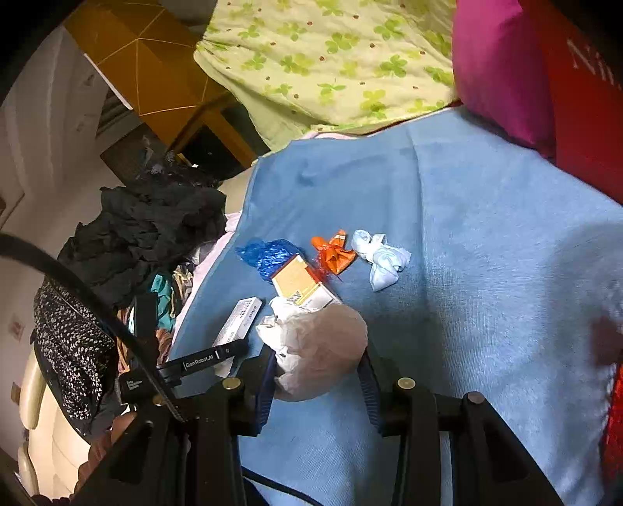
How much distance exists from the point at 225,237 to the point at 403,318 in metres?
0.66

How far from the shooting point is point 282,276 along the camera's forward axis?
0.940ft

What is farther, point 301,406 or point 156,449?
point 301,406

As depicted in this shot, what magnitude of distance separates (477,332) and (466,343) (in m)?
0.01

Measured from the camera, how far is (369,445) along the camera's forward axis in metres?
0.15

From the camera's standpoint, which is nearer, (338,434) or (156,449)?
(156,449)

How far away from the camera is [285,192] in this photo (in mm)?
617

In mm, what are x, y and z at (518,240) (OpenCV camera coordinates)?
(202, -34, 172)

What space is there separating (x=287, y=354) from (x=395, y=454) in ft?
0.43

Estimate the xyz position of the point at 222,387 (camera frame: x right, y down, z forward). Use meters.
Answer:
(-0.033, 0.041, 0.075)

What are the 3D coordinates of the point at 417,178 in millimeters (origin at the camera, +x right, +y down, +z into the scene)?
(156, -145, 319)

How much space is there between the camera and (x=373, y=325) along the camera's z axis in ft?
0.73

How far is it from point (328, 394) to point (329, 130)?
2.330 feet

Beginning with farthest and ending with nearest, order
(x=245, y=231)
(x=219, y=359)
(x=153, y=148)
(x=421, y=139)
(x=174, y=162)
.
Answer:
(x=153, y=148) > (x=174, y=162) > (x=245, y=231) > (x=421, y=139) > (x=219, y=359)

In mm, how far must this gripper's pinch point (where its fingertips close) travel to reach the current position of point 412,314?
115

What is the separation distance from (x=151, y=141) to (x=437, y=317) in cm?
481.3

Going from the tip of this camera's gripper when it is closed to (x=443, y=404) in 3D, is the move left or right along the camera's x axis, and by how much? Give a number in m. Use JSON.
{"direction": "right", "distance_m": 0.045}

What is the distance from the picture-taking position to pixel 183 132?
851 mm

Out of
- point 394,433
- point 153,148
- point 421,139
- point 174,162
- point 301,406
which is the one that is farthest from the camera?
point 153,148

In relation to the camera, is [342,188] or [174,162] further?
[174,162]

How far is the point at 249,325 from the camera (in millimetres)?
326

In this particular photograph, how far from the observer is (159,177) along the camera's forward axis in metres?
0.85

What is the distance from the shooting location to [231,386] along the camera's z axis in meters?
0.08

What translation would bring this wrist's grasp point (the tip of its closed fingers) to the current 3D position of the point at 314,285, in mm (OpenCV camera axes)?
(-2, -25, 109)

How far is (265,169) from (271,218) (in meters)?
0.23

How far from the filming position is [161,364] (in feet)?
0.60

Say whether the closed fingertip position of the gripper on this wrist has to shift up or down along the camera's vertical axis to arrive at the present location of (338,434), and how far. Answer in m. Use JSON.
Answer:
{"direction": "down", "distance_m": 0.102}
